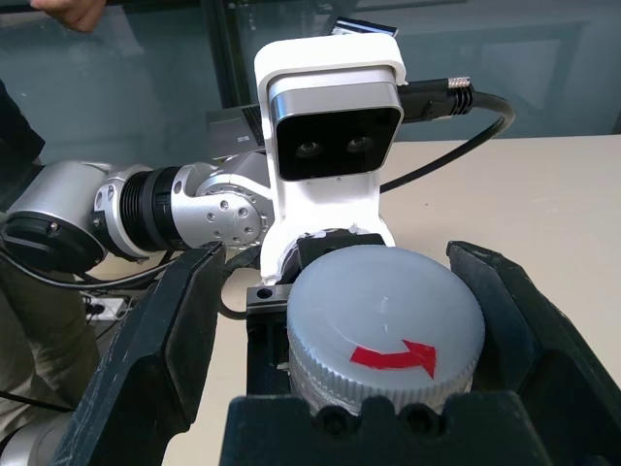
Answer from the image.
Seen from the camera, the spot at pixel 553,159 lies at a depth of 594 millimeters.
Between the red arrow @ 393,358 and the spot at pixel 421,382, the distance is 8 millimeters.
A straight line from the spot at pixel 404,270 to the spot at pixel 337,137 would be 64 millimeters long.
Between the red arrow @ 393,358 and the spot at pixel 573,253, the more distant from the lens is the spot at pixel 573,253.
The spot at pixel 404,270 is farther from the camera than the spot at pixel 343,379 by 25 millimeters.
